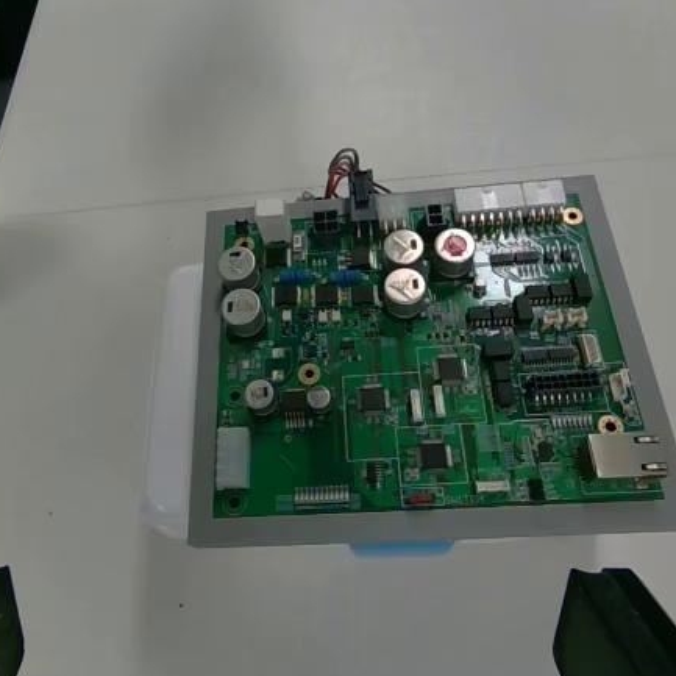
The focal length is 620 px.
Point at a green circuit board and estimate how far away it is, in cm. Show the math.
Position in the image: (428, 409)
Edge pixels: (220, 369), (622, 346)
Apparent span = sqrt((622 - 220)**2 + (369 - 346)**2) = 403 px
Physical span ~ 17.1 cm
Distance from the camera = focal length * physical span / apparent span = 620 * 17.1 / 403 = 26.3 cm
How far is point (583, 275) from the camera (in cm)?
26.5
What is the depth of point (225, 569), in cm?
37.3
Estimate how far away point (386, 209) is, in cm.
29.3
